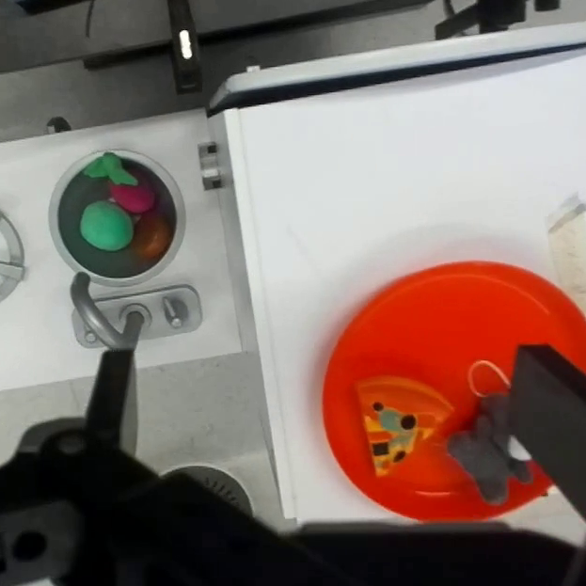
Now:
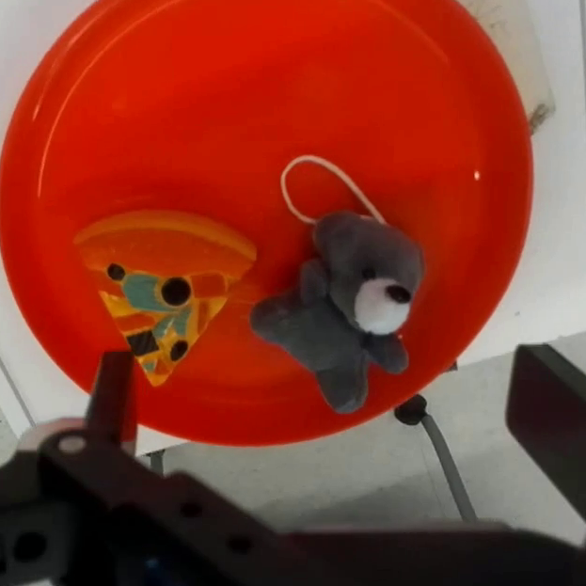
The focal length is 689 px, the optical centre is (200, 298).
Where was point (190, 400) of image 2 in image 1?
[397, 488]
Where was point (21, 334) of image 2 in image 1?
[303, 435]
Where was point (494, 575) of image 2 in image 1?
on the gripper
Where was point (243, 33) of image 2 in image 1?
[461, 297]
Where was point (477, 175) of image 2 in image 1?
hidden
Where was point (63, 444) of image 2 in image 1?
on the gripper
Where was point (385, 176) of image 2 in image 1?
hidden
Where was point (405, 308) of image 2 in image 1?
hidden
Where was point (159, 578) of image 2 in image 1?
on the gripper
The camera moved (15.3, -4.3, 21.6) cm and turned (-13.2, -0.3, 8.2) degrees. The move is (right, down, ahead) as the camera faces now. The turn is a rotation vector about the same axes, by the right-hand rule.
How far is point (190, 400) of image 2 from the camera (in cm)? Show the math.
Match in image 1: (397, 488)
Lens distortion: small
With the camera's turn undone = (397, 488) rotated by (13.2, 0.3, -8.2) degrees = (408, 296)
Parallax in x = 408 - 190 = 218 px
Pixels from centre = 408 - 200 = 208 px
Depth = (focal length * move right - pixels from centre * move ahead) / parallax = (689 * 15.3 - 208 * 21.6) / 218 = (10541.7 - 4492.8) / 218 = 6048.9 / 218 = 27.7 cm
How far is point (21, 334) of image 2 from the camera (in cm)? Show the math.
Match in image 1: (303, 435)
Lens distortion: small
With the camera's turn undone = (303, 435) rotated by (13.2, 0.3, -8.2) degrees = (312, 259)
Parallax in x = 312 - 21 = 291 px
Pixels from centre = 312 - 200 = 112 px
Depth = (focal length * move right - pixels from centre * move ahead) / parallax = (689 * 15.3 - 112 * 21.6) / 291 = (10541.7 - 2419.2) / 291 = 8122.5 / 291 = 27.9 cm
